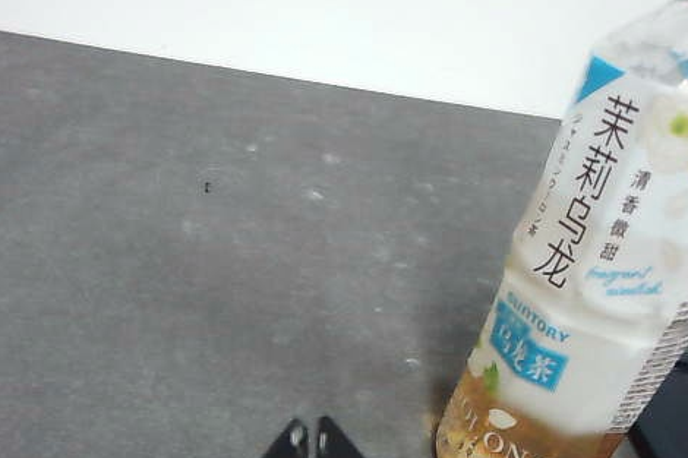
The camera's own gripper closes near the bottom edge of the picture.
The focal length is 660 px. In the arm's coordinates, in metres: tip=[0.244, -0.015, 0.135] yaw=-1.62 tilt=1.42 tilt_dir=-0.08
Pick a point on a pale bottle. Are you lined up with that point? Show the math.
Pale bottle: at (611, 240)
Going straight down, the gripper lands: below the image
Error right in the image ≈ 0.085 m
Error up in the image ≈ 0.081 m
Image right, in the arm's axes = (cos(yaw), sin(yaw)) = (cos(-1.62), sin(-1.62)) = (-0.049, -0.999)
Image up, in the arm's axes = (-sin(yaw), cos(yaw)) = (0.999, -0.049)
Move = error right · image right + error up · image up = 0.085 · (-0.049, -0.999) + 0.081 · (0.999, -0.049) = (0.077, -0.089) m
Goal = tip + move = (0.244, -0.015) + (0.077, -0.089) = (0.321, -0.104) m
Length of the move = √(0.077² + (-0.089)²) = 0.118 m
Lined up (within 0.02 m)? 0.118 ≥ 0.02, so no
